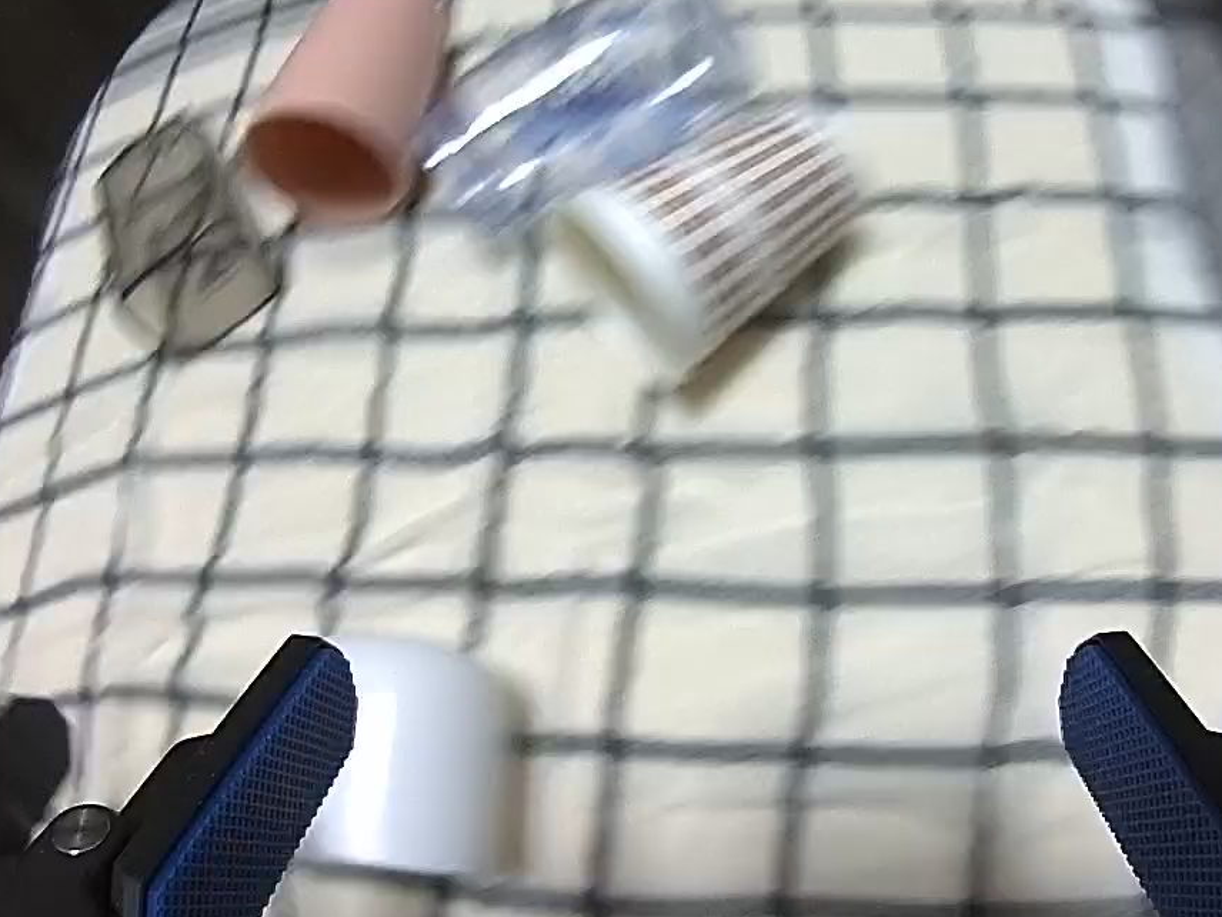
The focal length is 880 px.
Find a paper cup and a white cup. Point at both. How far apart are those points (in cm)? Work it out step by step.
Paper cup: pixel (705, 234), depth ≈ 25.6 cm
White cup: pixel (420, 796), depth ≈ 20.6 cm
Difference in the image plane ≈ 17.1 cm
Depth difference = 25.6 − 20.6 = 5.0 cm
Total distance = √(difference in the image plane² + depth difference²) = √(17.1² + 5.0²) = 17.8 cm
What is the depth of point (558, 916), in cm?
23.2
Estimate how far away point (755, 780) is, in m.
0.244
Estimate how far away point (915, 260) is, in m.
0.310
